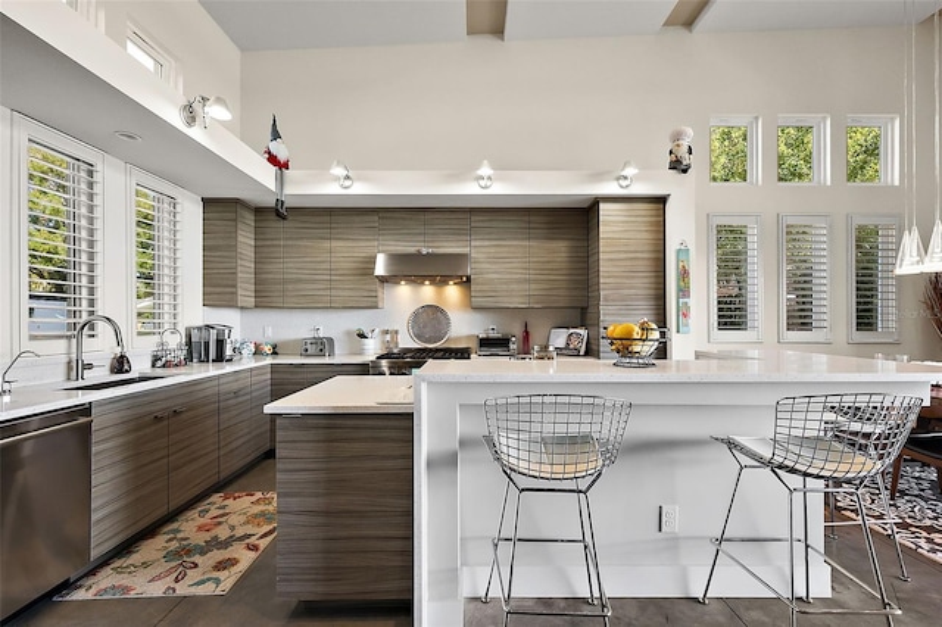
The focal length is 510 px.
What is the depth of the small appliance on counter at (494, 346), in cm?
498.0
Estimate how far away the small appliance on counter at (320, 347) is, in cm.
500.8
